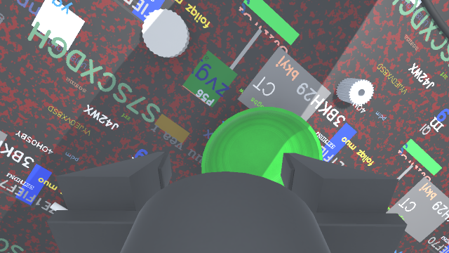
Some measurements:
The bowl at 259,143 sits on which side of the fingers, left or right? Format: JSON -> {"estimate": "right"}
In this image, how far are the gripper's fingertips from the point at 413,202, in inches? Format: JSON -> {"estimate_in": 10.2}
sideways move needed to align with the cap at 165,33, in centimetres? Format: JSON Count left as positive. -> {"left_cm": 4.8}
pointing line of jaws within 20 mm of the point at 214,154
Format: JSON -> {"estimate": false}
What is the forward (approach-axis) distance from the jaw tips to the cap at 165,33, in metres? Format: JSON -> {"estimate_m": 0.087}
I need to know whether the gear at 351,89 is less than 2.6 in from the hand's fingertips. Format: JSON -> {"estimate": false}
